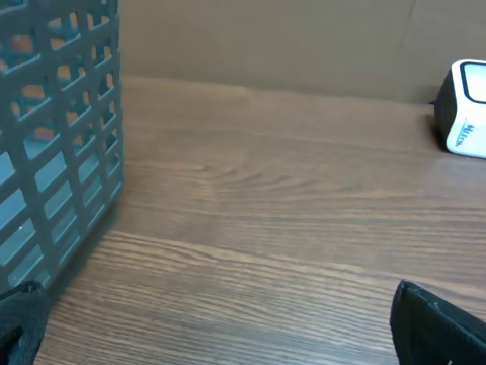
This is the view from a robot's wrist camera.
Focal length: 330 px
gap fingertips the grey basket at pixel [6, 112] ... 122 mm
